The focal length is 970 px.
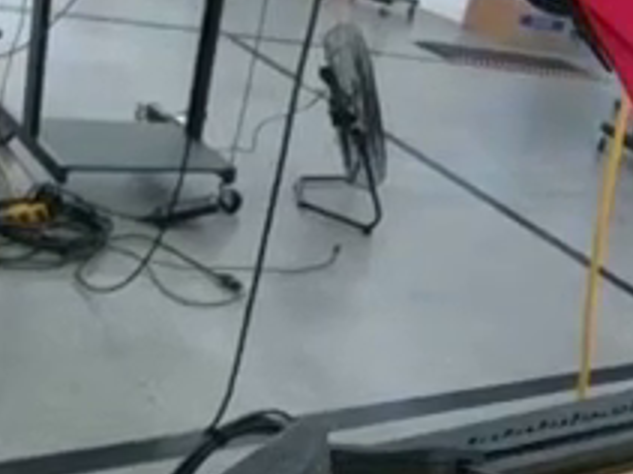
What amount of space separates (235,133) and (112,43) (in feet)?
2.191

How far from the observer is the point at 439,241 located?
10.116 feet

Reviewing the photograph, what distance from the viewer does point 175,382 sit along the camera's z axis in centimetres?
201.1

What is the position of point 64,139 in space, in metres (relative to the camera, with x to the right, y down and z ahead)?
(-0.711, -0.276, 2.904)

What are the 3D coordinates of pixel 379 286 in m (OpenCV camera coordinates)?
(0.179, 0.137, 2.668)

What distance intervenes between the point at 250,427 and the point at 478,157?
265.0 cm

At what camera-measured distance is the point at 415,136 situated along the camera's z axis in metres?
4.150

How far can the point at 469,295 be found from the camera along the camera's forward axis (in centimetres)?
272.3

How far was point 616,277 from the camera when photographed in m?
3.103

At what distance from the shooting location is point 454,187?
3615mm

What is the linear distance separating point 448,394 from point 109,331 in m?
0.758

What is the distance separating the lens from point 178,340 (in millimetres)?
2172

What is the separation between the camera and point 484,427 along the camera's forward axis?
15.65 inches

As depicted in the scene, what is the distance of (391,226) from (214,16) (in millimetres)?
842

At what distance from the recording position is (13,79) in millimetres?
3068

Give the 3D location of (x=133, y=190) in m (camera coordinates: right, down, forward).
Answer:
(-0.522, -0.132, 2.925)
